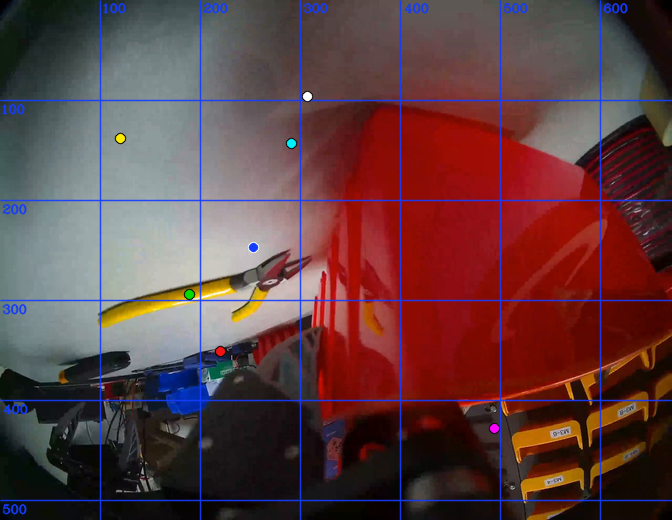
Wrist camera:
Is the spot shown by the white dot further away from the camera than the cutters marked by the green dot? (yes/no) no
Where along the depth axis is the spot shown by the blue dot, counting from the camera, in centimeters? 13.3cm
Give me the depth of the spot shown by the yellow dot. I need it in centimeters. 5.2cm
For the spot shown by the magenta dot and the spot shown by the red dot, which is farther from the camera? the spot shown by the red dot
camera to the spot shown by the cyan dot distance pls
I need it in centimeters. 7.4cm
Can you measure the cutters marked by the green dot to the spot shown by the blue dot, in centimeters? 5.8cm
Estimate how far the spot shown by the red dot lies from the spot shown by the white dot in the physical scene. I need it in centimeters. 68.3cm
